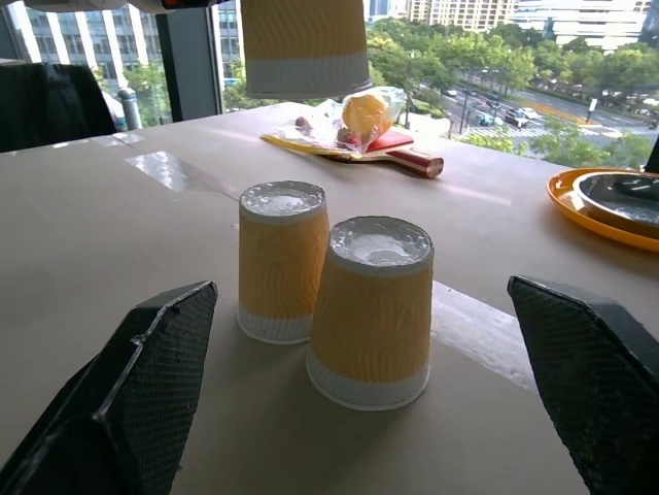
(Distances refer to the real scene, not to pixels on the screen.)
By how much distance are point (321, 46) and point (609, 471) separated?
21.8 centimetres

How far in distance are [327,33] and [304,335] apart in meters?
0.177

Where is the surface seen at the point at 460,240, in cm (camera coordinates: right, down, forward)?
(12.8, -0.6, 38.1)

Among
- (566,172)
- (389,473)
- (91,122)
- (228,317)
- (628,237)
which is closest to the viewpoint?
(389,473)

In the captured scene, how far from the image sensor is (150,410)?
0.067 metres

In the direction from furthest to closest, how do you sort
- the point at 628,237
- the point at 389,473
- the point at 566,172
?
the point at 566,172 > the point at 628,237 > the point at 389,473

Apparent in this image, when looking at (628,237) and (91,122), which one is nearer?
(628,237)

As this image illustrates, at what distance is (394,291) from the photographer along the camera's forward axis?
19.5cm

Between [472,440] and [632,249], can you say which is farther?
[632,249]

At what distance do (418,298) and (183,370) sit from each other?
0.141 meters

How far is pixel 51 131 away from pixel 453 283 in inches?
35.93

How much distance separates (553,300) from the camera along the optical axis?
83mm

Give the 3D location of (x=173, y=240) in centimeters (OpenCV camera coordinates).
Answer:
(-13.9, -0.6, 38.1)

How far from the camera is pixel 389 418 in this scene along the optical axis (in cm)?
21.7

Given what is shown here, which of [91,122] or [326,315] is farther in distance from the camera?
[91,122]

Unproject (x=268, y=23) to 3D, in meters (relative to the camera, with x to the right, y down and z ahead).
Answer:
(-0.029, -0.119, 0.216)

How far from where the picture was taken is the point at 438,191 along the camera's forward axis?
0.486m

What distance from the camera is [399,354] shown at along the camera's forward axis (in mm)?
206

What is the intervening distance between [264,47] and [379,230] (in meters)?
0.119

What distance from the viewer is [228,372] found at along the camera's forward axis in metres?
0.246

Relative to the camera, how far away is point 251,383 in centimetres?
23.8

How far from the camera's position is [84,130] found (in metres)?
0.906

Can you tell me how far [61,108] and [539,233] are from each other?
3.141ft
